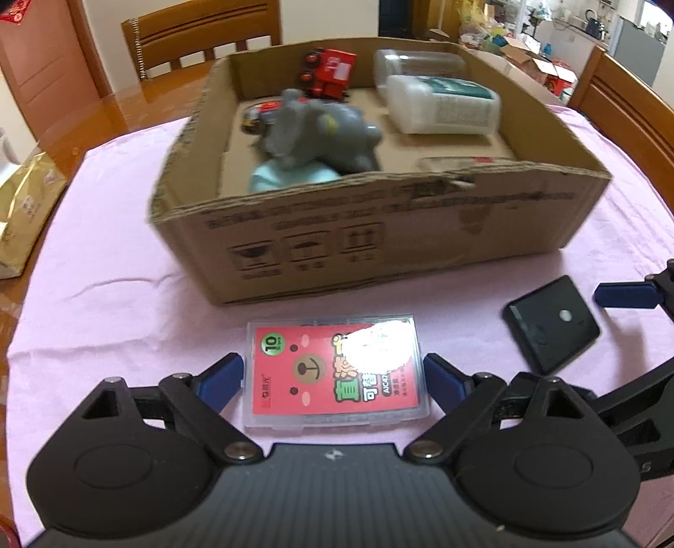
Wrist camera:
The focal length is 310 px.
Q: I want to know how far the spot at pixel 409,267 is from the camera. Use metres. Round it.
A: Measured from the camera, the spot at pixel 409,267 is 0.17 metres away.
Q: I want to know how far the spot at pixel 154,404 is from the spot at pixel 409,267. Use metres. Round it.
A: As the crow flies, the spot at pixel 154,404 to the spot at pixel 409,267 is 0.14 metres.
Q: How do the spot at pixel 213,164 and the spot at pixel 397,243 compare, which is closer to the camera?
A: From the camera's viewpoint, the closer of the spot at pixel 213,164 and the spot at pixel 397,243 is the spot at pixel 397,243.
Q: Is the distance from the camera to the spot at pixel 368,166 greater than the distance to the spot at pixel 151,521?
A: yes
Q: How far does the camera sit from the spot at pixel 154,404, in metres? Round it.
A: The depth at the spot at pixel 154,404 is 0.08 metres.
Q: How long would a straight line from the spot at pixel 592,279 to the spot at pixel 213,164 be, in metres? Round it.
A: The vector from the spot at pixel 592,279 to the spot at pixel 213,164 has a length of 0.29 metres.
